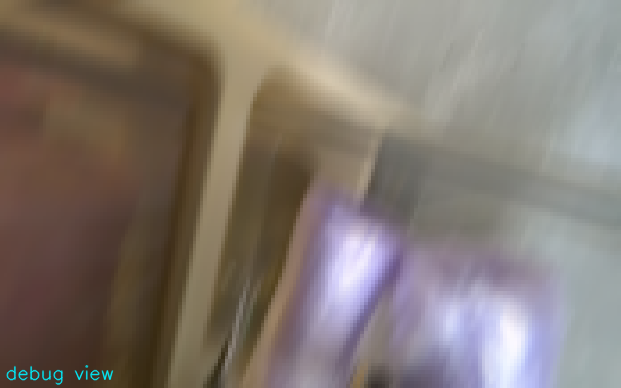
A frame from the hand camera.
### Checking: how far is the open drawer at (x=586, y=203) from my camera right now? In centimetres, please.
16.5 centimeters

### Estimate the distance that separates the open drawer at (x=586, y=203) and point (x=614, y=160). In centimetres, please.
2.0 centimeters

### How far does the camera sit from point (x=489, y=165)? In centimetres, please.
18.4 centimeters

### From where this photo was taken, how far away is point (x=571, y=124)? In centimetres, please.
16.6 centimeters

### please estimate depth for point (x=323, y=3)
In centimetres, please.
23.4 centimeters

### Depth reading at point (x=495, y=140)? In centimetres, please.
18.2 centimeters

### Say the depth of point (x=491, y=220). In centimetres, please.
18.3 centimeters

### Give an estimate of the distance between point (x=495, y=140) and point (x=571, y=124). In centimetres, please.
3.1 centimeters

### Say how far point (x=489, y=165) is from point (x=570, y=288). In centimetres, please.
6.6 centimeters

